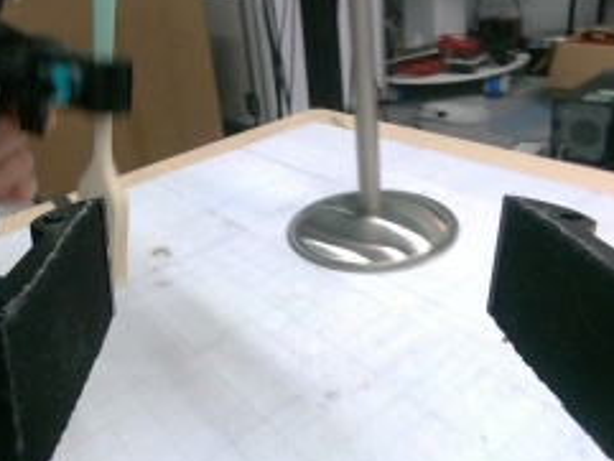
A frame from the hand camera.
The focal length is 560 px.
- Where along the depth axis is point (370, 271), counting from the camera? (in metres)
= 0.443
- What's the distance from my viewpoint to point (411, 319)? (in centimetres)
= 38.8
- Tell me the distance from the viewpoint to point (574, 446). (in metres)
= 0.291
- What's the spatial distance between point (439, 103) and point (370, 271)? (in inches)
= 109.2
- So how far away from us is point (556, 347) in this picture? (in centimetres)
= 9.0
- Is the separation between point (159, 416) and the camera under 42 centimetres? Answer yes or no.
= Yes.
